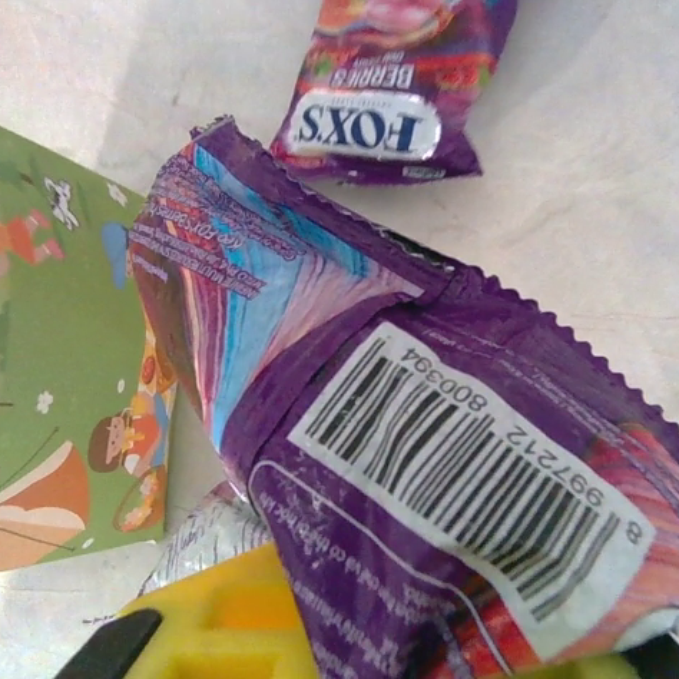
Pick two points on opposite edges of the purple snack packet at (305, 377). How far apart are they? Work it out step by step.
Actual span ~ 8.4 cm
Endpoints: (135, 224), (608, 649)
Span in pixels = sqrt((608 - 135)**2 + (649 - 224)**2) = 636 px
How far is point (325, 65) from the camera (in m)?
0.32
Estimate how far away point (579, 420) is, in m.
0.07
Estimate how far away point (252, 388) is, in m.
0.07
